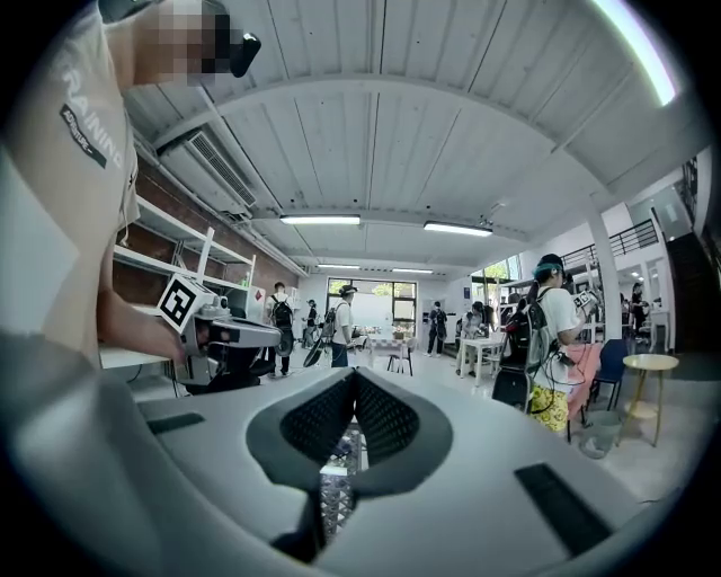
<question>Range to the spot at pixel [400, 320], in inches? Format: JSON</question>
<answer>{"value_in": 185.9}</answer>
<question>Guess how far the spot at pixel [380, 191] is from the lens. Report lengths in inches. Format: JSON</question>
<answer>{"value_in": 89.5}</answer>
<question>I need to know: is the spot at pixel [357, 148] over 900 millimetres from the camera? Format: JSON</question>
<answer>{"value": true}</answer>
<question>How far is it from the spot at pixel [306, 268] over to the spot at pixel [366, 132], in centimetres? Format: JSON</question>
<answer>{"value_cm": 418.4}</answer>
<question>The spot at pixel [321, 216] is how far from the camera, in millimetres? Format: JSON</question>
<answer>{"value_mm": 2329}</answer>
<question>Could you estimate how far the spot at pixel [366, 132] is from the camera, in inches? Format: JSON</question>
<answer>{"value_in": 54.4}</answer>
